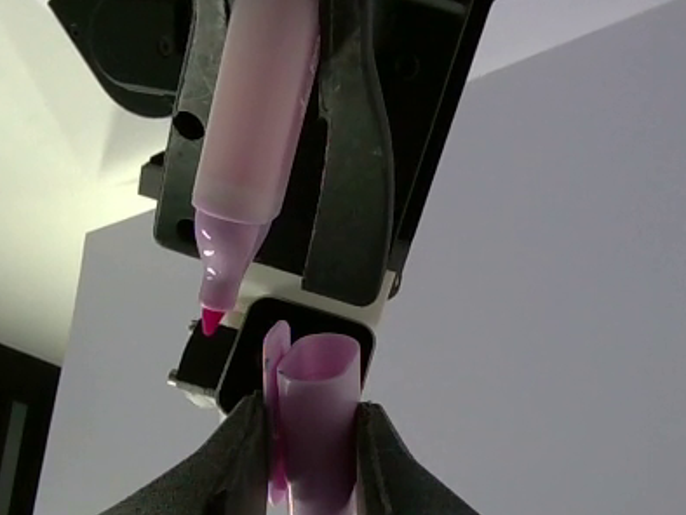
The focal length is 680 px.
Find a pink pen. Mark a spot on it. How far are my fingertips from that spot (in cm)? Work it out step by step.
Where the fingertips would meet: pixel (316, 419), depth ≈ 14.9 cm
Pink pen: pixel (270, 47), depth ≈ 10.8 cm
Forward = object depth - fingertip depth = 10.8 - 14.9 = -4.1 cm
Right of the fingertips ≈ -0.6 cm
Down from the fingertips ≈ -6.4 cm
Straight-line distance = √(forward² + right² + down²) = √((-4.1)² + (-0.6)² + (-6.4)²) = 7.6 cm
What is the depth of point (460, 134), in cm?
92.7
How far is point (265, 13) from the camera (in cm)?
10.6
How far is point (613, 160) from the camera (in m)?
0.804
